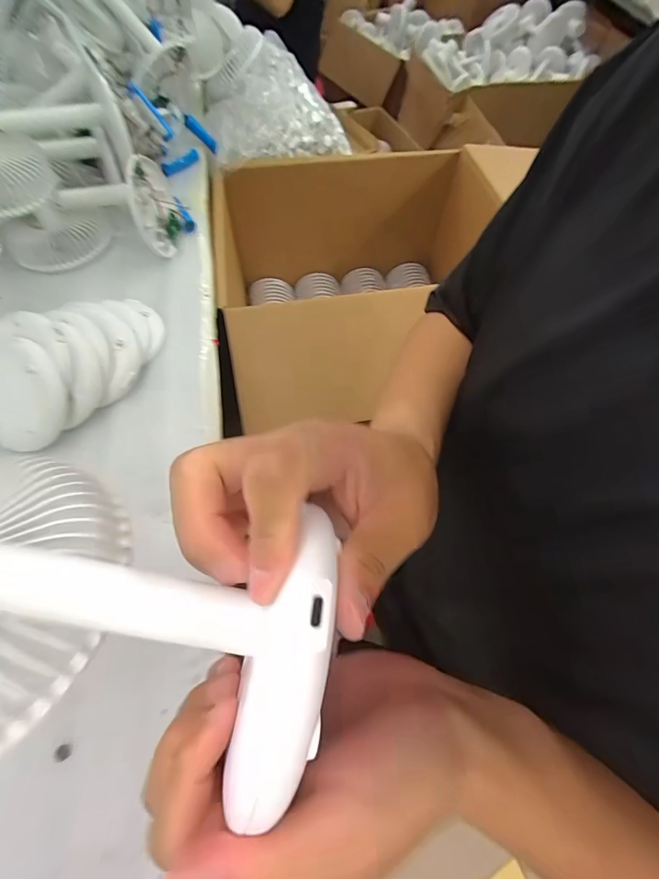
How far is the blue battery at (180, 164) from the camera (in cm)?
62.8
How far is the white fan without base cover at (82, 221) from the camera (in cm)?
51.6
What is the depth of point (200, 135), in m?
0.686
